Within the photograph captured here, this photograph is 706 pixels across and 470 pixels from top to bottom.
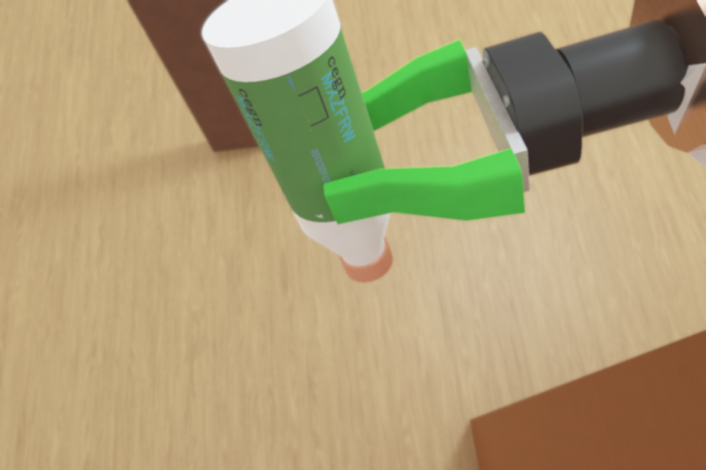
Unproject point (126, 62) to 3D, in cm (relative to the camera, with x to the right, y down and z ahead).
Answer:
(-67.9, -51.8, 165.9)

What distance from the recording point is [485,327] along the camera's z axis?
131.2 cm

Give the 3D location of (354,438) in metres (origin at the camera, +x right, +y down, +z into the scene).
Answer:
(0.004, 0.456, 1.238)

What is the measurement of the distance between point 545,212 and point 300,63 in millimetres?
1305

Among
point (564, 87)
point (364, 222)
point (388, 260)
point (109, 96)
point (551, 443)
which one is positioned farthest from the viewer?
point (109, 96)

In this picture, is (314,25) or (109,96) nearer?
(314,25)

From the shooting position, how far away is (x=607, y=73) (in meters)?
0.236

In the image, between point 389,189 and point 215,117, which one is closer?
point 389,189

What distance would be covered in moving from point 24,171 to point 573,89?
165.4 cm

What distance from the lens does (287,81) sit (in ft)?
0.697

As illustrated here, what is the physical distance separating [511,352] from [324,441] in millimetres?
473

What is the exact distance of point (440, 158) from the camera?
1.483m

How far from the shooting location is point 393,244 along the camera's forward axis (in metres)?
1.401

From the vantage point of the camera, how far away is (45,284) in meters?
1.412

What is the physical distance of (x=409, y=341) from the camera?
131.0cm

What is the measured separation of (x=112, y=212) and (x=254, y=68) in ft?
4.607

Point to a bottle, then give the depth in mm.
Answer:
[304, 114], 224 mm

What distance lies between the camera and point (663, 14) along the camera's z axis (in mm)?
244
